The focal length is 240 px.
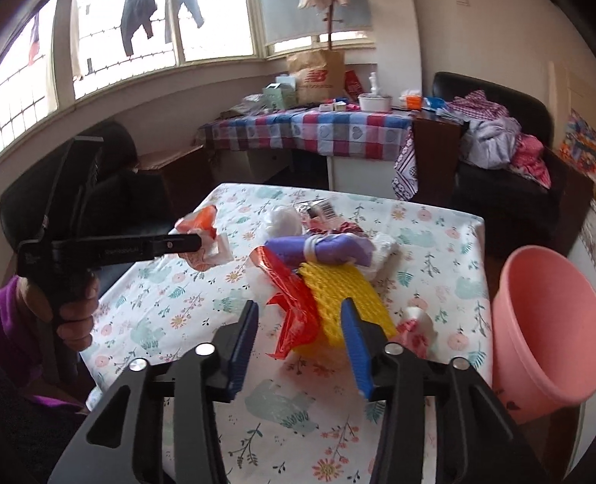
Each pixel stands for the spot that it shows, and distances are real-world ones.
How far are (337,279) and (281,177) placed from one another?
1.581 m

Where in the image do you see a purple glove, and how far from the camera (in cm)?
[328, 249], 18.3 cm

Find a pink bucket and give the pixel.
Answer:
[545, 317]

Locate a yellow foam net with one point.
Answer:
(336, 298)

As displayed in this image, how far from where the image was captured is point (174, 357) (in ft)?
0.662

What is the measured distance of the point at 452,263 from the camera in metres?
0.255

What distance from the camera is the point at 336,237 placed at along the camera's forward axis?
7.21 inches

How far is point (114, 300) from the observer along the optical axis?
0.892 ft

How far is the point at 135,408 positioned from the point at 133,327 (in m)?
0.261

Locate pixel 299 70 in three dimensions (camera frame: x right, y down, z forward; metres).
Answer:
(0.010, -1.049, 1.155)

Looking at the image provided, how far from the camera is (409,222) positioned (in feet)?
1.078

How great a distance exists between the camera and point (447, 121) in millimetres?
686

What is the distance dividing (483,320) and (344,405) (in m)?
0.164

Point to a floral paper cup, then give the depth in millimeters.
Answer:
[416, 328], 156 millimeters

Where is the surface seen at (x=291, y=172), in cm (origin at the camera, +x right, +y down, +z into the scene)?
(-5.0, -52.6, 173.4)

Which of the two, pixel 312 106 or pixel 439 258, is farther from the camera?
pixel 312 106

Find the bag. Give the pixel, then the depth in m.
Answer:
(203, 222), 0.234 m

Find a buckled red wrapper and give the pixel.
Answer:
(294, 306)

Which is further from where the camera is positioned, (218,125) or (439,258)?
(218,125)

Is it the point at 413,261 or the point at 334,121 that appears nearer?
the point at 413,261

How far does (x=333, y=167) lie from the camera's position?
1121 mm

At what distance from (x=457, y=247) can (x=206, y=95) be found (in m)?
1.664

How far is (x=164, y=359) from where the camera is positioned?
7.83 inches
